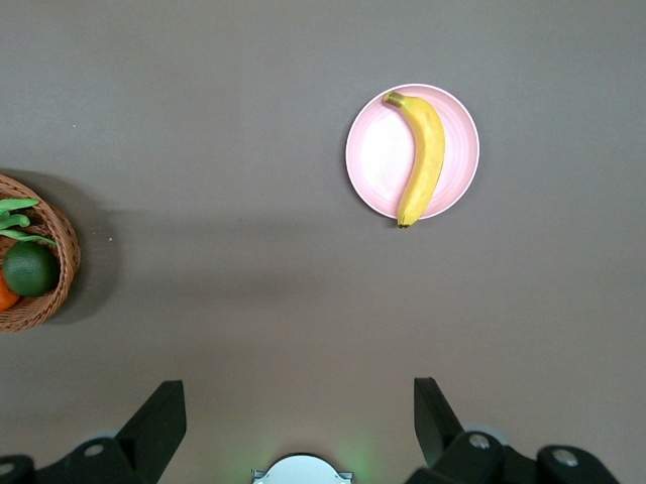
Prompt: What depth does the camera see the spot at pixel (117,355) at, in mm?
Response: About 673 millimeters.

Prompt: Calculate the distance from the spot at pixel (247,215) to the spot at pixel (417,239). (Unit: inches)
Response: About 10.8 inches.

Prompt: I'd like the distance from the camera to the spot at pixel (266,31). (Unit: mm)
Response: About 563 millimeters.

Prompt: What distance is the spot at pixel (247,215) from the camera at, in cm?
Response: About 62.0 centimeters.

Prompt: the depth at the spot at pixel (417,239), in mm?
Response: About 628 millimeters.

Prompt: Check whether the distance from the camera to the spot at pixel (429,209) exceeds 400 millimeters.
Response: Yep.

